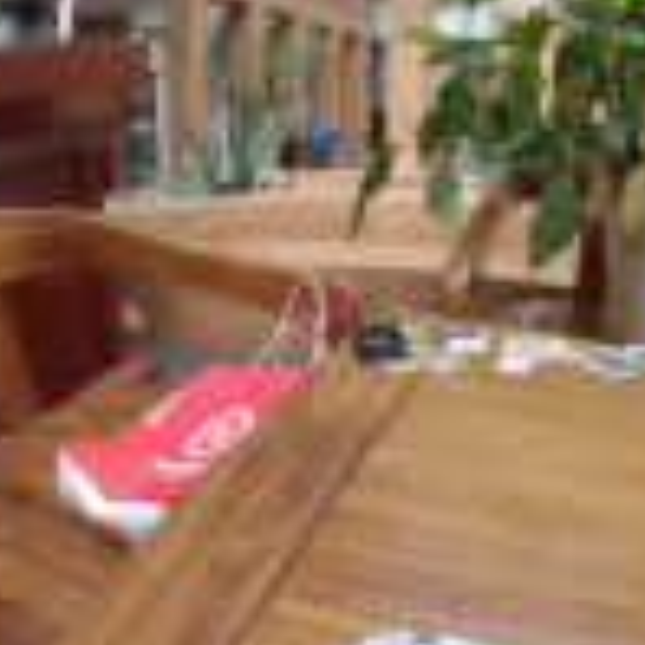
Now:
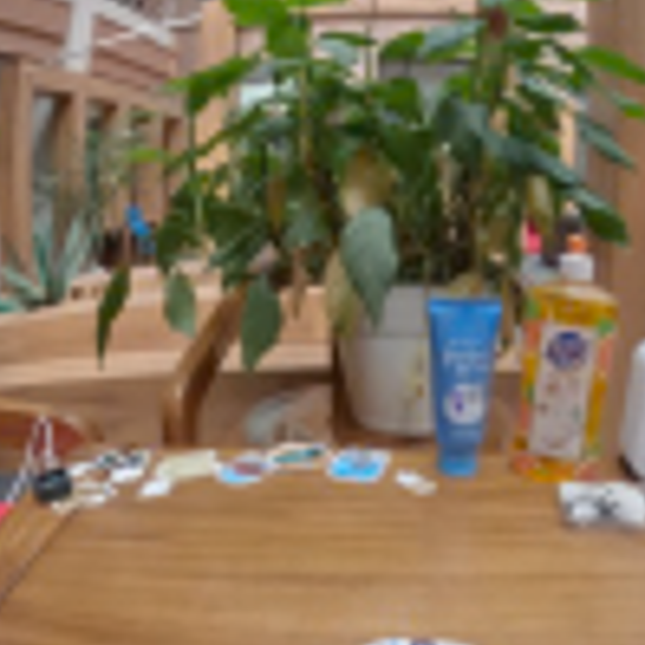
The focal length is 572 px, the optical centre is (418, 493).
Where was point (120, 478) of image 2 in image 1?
[462, 348]
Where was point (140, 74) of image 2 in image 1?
out of view
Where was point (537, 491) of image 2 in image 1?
out of view
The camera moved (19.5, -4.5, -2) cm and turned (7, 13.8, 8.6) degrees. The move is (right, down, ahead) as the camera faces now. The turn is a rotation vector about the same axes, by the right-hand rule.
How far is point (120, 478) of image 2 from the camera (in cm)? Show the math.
Same point in image 1: (462, 348)
Lens distortion: too large to triangulate
Estimated depth ~ 49.8 cm
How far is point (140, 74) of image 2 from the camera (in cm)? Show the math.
Same point in image 1: out of view, so can't triangulate
Estimated depth ~ 515.3 cm
